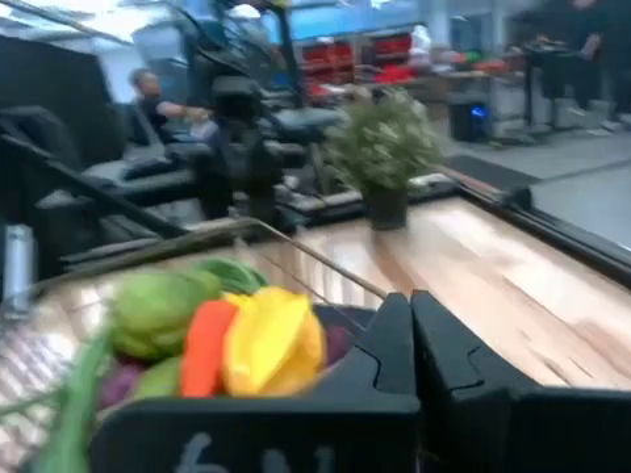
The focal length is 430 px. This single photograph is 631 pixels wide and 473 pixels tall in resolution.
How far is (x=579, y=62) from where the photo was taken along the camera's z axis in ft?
13.21

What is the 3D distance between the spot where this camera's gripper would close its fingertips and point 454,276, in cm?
49.4

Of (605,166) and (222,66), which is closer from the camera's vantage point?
(222,66)

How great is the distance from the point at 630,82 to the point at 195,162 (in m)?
4.98

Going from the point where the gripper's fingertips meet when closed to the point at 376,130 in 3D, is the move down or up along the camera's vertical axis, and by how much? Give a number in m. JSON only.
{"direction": "up", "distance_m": 0.175}

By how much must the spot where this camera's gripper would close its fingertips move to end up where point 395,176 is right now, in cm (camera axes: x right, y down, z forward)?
(9.6, -10.7, 51.6)

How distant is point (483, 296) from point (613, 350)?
0.16 metres

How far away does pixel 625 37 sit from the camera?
3.83 m

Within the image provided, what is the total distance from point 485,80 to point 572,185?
142.5 centimetres

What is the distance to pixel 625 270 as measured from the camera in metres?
0.47

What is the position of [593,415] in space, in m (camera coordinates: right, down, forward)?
(0.023, 0.015, 0.033)

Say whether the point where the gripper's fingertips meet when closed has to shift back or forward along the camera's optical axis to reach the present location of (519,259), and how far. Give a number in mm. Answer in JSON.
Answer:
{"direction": "forward", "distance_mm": 470}

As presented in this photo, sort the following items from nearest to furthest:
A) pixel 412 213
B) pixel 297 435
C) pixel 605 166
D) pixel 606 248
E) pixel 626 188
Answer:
pixel 297 435, pixel 606 248, pixel 412 213, pixel 626 188, pixel 605 166

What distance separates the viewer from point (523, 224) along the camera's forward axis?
661mm

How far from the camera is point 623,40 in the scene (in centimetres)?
384.1

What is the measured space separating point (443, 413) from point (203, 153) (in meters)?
0.56

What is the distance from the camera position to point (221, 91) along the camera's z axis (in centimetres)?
55.0

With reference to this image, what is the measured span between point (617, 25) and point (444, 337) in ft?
16.86

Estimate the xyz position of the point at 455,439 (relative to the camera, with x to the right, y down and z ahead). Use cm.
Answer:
(2.1, 3.1, 6.3)

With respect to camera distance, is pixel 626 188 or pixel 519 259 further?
pixel 626 188

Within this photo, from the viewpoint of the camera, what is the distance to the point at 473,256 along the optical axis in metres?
0.61

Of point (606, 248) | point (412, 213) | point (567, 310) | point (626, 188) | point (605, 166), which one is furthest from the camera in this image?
point (605, 166)

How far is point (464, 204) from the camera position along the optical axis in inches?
33.27

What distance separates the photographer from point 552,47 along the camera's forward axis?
158.42 inches

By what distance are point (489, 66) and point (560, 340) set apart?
14.617 feet

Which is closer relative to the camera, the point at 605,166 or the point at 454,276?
the point at 454,276

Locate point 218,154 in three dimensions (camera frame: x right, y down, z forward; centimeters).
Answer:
(-12.6, -10.9, 58.2)
